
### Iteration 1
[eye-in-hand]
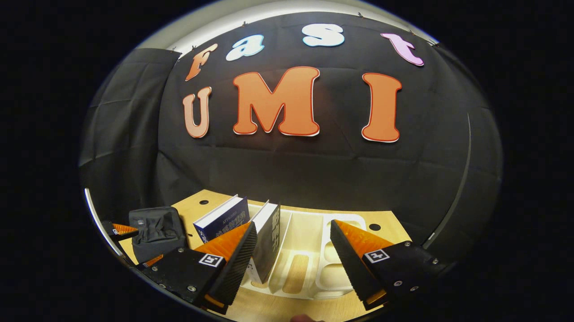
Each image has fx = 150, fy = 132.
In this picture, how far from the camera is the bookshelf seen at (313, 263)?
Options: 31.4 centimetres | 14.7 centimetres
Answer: 31.4 centimetres

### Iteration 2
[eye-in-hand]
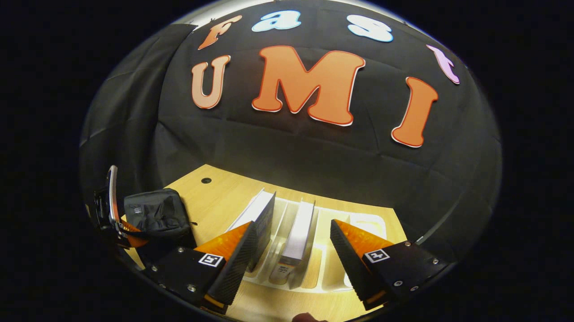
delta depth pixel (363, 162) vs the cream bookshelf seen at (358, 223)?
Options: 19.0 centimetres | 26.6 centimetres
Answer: 19.0 centimetres
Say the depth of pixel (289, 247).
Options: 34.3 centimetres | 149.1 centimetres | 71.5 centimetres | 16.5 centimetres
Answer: 16.5 centimetres

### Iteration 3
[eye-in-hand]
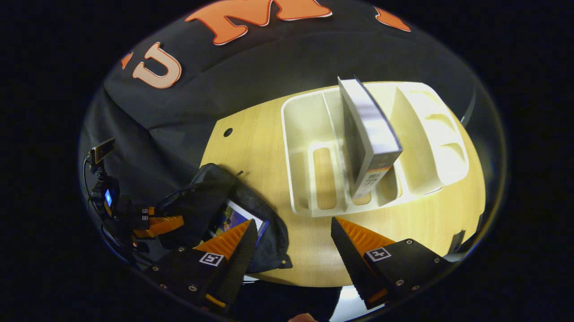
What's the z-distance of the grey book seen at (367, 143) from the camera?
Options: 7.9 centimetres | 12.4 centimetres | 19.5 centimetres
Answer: 12.4 centimetres
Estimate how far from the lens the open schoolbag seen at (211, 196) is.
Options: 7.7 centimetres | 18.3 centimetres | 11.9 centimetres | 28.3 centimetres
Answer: 28.3 centimetres
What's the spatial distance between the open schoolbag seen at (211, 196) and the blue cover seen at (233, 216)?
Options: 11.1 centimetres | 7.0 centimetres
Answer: 11.1 centimetres

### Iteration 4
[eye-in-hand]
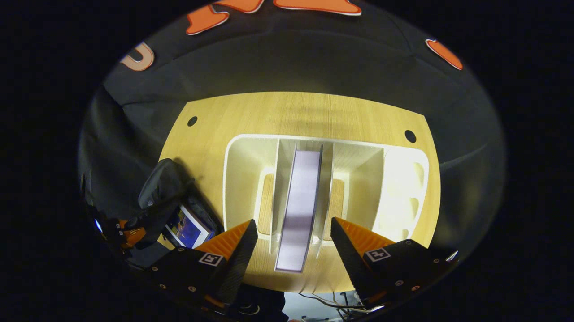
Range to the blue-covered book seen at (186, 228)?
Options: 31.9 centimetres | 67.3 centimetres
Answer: 31.9 centimetres
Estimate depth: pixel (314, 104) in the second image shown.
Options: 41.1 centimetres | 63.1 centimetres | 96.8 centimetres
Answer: 41.1 centimetres
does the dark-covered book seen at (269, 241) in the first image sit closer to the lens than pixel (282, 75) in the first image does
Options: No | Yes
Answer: Yes
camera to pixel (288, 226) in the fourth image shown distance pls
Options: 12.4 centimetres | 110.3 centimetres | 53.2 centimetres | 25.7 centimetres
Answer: 12.4 centimetres
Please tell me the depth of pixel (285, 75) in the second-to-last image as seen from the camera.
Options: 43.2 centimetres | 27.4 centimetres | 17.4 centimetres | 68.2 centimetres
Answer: 43.2 centimetres
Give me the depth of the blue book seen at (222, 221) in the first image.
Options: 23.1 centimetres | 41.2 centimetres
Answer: 23.1 centimetres
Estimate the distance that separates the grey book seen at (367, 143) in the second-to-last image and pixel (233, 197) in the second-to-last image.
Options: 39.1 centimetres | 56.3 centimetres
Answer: 39.1 centimetres
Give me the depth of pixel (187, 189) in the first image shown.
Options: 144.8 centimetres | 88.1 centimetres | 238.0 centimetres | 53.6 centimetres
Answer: 88.1 centimetres
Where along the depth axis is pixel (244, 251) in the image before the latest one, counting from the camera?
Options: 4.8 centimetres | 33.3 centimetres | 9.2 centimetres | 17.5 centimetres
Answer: 9.2 centimetres
